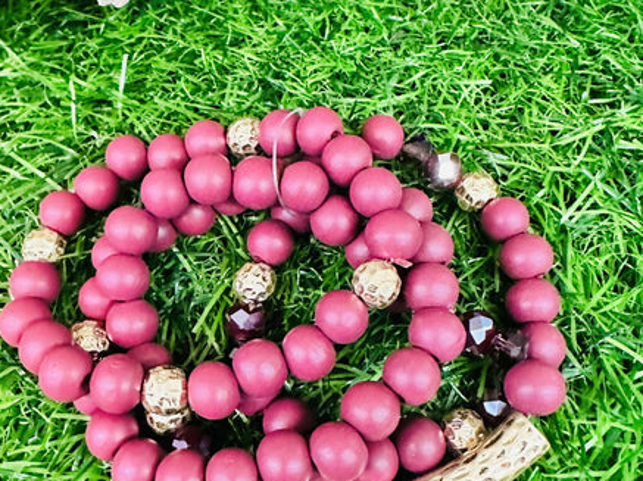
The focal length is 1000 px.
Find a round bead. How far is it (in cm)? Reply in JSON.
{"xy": [284, 461], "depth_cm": 14.6}
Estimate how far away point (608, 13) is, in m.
0.20
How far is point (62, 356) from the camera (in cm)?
15.4
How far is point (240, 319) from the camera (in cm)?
16.1
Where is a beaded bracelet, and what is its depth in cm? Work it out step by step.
Position in the image: (264, 368)
Edge pixels: (16, 271), (564, 386)
Apparent size = √((564 - 16)² + (386 - 271)²) = 560 px
Actual size ≈ 8.8 cm
Distance from the camera = focal length · actual size / apparent size = 1000 · 8.8 / 560 = 15.7 cm
